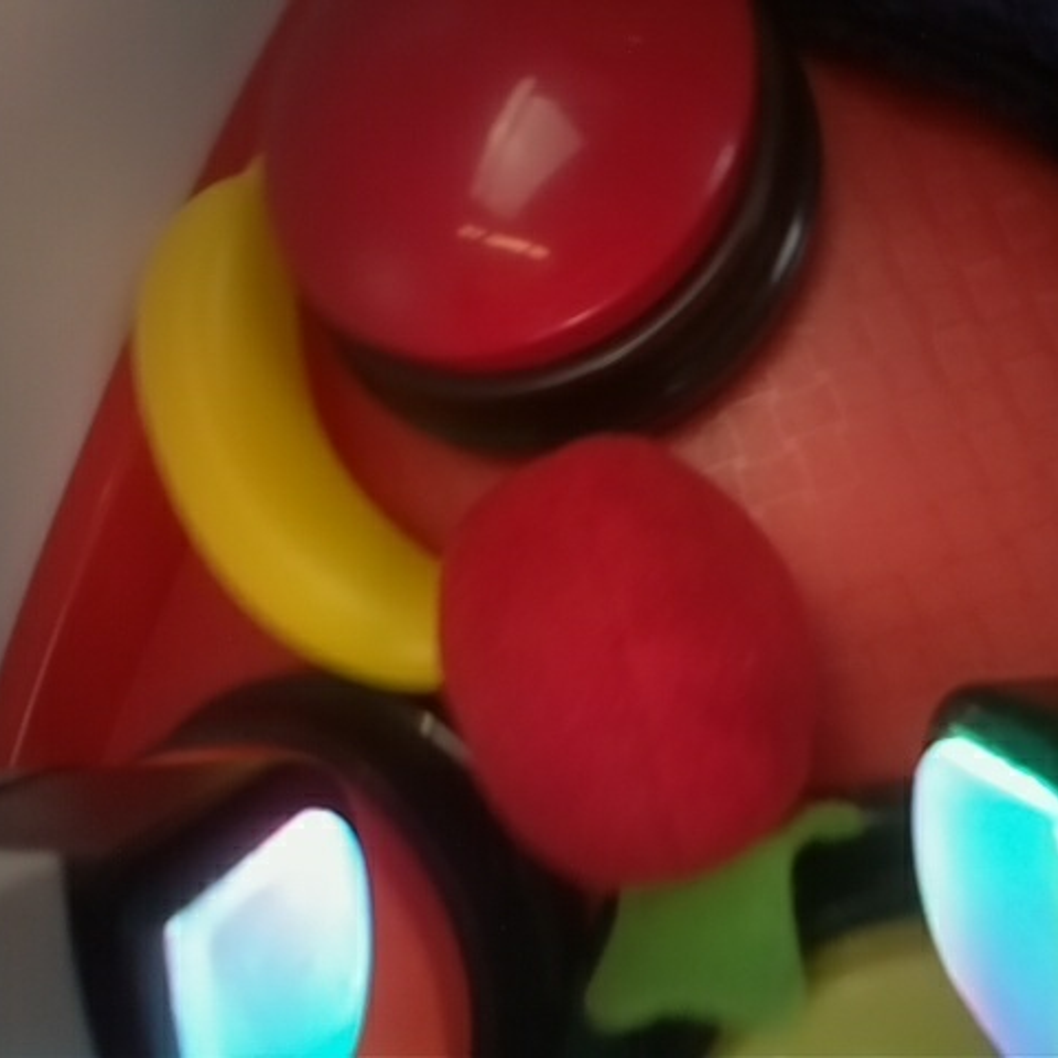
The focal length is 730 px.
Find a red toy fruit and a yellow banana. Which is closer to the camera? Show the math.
Red toy fruit: pixel (627, 655), depth: about 7.5 cm
Yellow banana: pixel (243, 463), depth: about 10.5 cm
Compare the depths: 7.5 < 10.5
Answer: red toy fruit
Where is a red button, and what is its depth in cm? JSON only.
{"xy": [508, 177], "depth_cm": 9.1}
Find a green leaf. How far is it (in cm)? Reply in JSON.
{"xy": [730, 937], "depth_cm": 8.1}
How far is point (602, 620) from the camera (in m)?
0.076
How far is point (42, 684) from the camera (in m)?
0.125
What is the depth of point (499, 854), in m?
0.099
